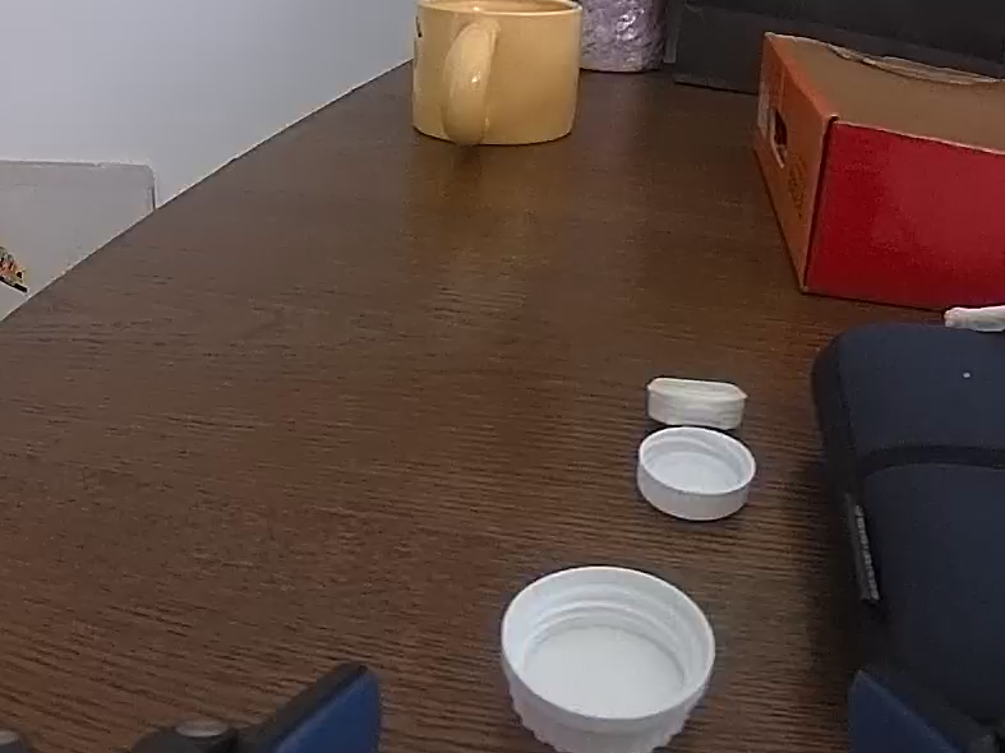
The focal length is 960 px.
The estimated width of the white jar lid at pixel x=690, y=470 is 1.2 in.
The camera sees the cardboard box at pixel x=917, y=188 at a depth of 13.3 in.
Between the white jar lid at pixel x=690, y=470 and the white cap at pixel x=605, y=648, the one that comes first in depth is the white cap.
